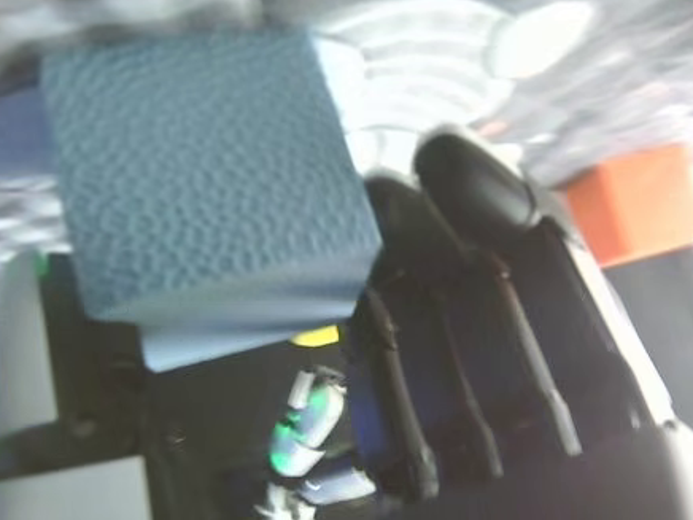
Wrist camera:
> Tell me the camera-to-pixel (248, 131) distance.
9.4 centimeters
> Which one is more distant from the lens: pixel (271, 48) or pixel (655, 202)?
pixel (655, 202)
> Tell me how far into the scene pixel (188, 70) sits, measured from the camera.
10.2 centimeters
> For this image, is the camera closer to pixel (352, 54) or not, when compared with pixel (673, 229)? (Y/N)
Y
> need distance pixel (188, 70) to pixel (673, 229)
30.6 centimeters
